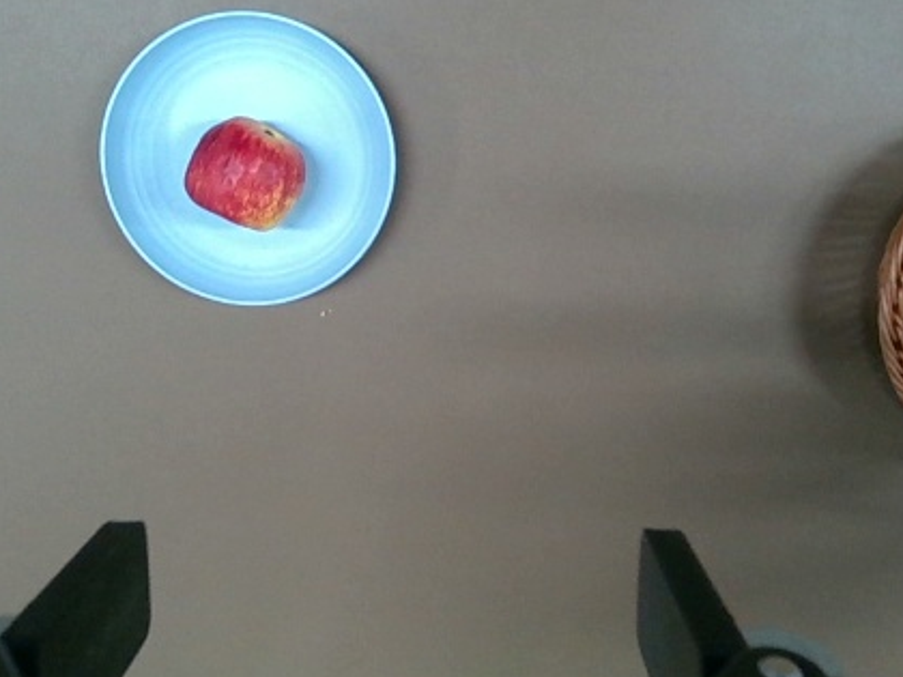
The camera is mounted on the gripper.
**I'm wondering whether the apple is less wide than 20 cm.**
yes

**Determine the physical width of the matt pale blue plate. (in centimetres) Use a full sentence.**
For the matt pale blue plate, the width is 20.1 cm.

**Between the apple @ (246, 173) and the matt pale blue plate @ (340, 104), how far is it (centimetres)? Use a full sentence.**
The apple lies at a distance from the matt pale blue plate of about 9.1 cm.

